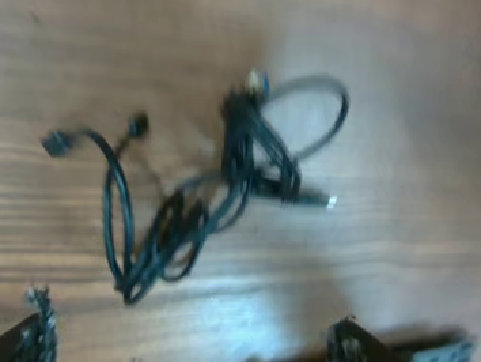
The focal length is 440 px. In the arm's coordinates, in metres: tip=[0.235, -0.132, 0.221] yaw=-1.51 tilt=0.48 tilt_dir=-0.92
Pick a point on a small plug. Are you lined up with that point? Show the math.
Small plug: at (57, 142)
Going straight down, the gripper lands at: (62, 167)
Error right in the picture ≈ -0.002 m
Error up in the picture ≈ 0.019 m
Picture right, in the arm's axes = (cos(yaw), sin(yaw)) = (cos(-1.51), sin(-1.51)) = (0.061, -0.998)
Picture up, in the arm's axes = (-sin(yaw), cos(yaw)) = (0.998, 0.061)
Move = error right * picture right + error up * picture up = -0.002 * (0.061, -0.998) + 0.019 * (0.998, 0.061) = (0.019, 0.003) m
Goal = tip + move = (0.235, -0.132) + (0.019, 0.003) = (0.254, -0.129) m
Length of the move = sqrt(0.019^2 + 0.003^2) = 0.019 m
Lined up (within 0.02 m)? 0.019 < 0.02, so yes
